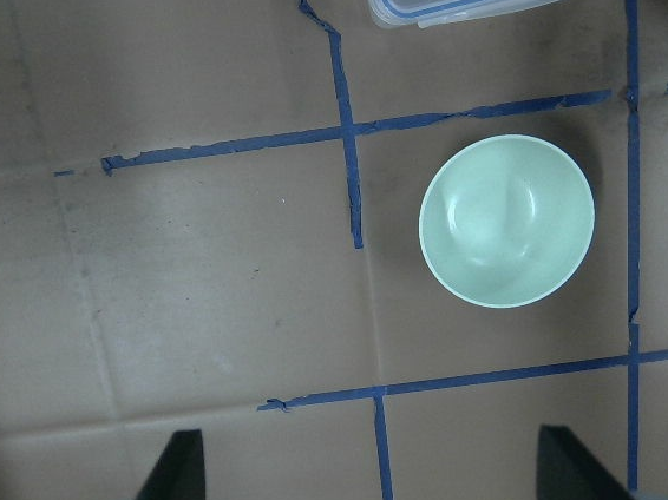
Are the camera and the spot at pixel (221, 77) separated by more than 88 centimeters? No.
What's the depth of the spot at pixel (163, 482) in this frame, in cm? Maybe 11.7 centimeters.
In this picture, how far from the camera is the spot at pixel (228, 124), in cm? I'd estimate 45.1 centimeters.
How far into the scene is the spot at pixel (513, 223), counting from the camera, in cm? The depth is 47.1 centimeters.
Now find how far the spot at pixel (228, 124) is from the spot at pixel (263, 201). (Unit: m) ~0.070 meters
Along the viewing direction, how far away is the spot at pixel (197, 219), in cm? It's about 46.9 centimeters away.
